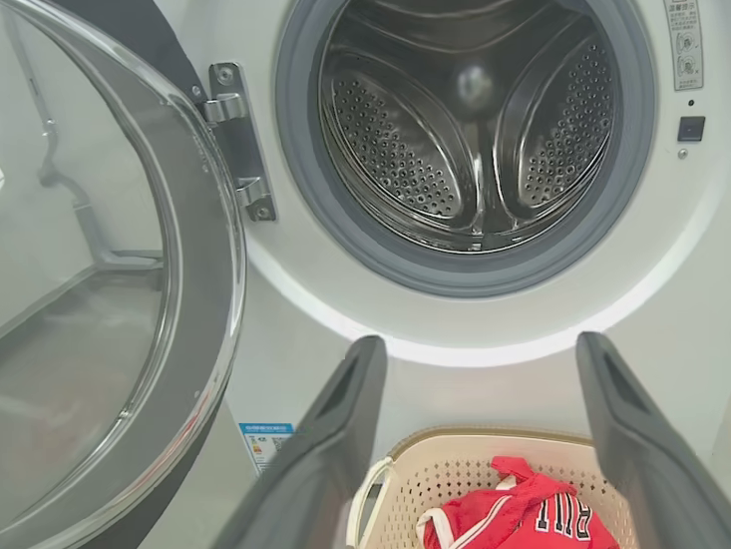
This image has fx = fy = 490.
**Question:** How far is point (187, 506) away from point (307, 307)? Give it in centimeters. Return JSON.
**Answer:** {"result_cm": 28.3}

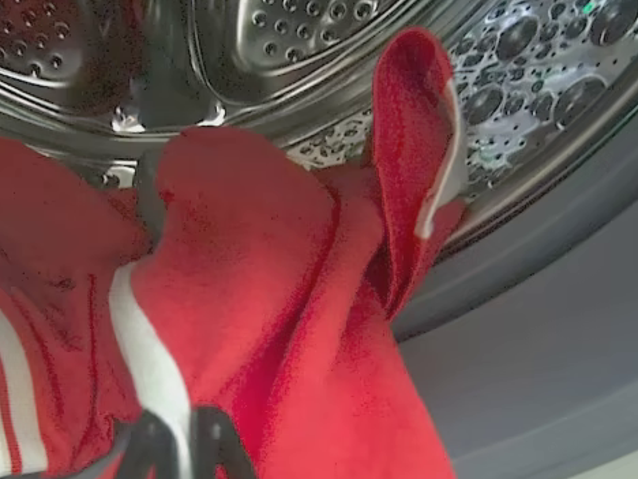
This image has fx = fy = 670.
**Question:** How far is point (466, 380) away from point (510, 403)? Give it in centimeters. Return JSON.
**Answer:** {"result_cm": 1.6}

